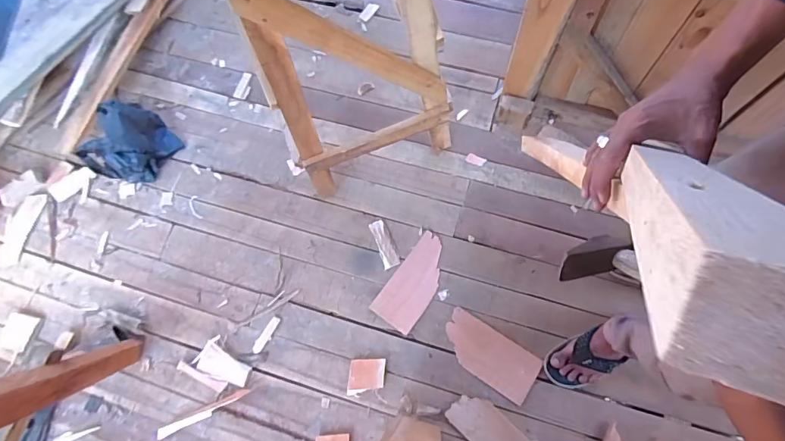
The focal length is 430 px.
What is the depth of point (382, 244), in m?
1.116
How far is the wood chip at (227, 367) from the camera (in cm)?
104.6
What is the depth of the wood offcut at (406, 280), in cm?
108.5
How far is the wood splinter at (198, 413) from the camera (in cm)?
102.0
